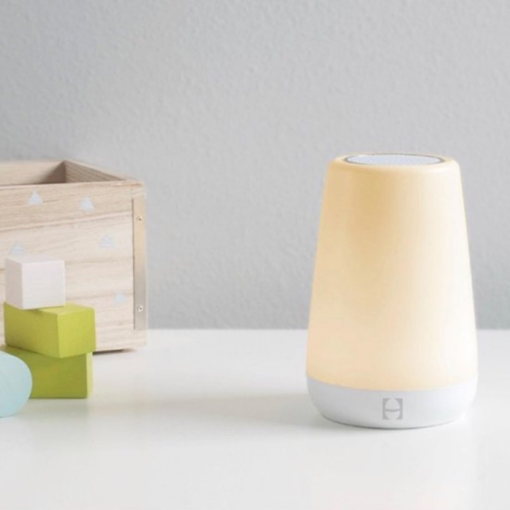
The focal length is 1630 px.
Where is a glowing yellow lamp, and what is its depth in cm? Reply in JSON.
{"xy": [392, 295], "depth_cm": 95.6}
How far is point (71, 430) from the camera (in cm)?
98.3
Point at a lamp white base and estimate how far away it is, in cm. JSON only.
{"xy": [392, 404], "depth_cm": 96.7}
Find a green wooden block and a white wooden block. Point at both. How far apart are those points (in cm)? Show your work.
Green wooden block: pixel (51, 329), depth ≈ 102.2 cm
White wooden block: pixel (35, 281), depth ≈ 103.1 cm
Gap across the image ≈ 3.2 cm
Depth gap = 103.1 - 102.2 = 0.9 cm
Distance = √(gap across the image² + depth gap²) = √(3.2² + 0.9²) = 3.3 cm
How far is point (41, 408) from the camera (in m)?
1.026
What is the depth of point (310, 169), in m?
1.258
